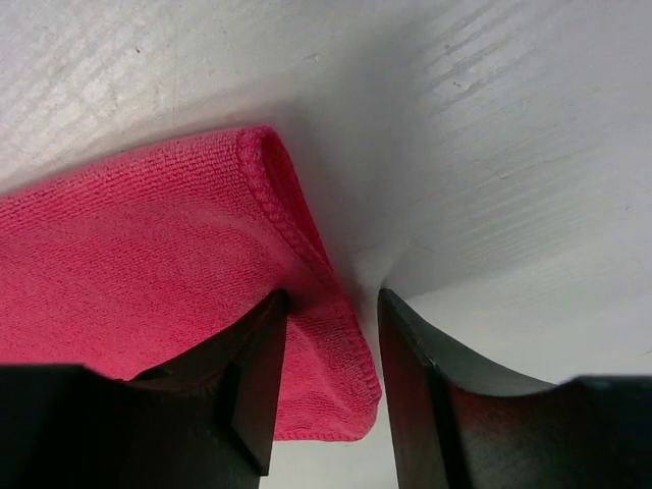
Measured from the camera, the spot at pixel column 483, row 263 is 0.139 m away.
Measured from the camera, the spot at pixel column 209, row 345 is 0.092 m away.
Measured from the camera, the spot at pixel column 86, row 349 is 0.169 m away.
Measured from the camera, the spot at pixel column 463, row 291 is 0.147 m away.
Measured from the camera, the spot at pixel column 288, row 427 is 0.187 m away.
Measured from the camera, the spot at pixel column 494, row 46 is 0.099 m away.
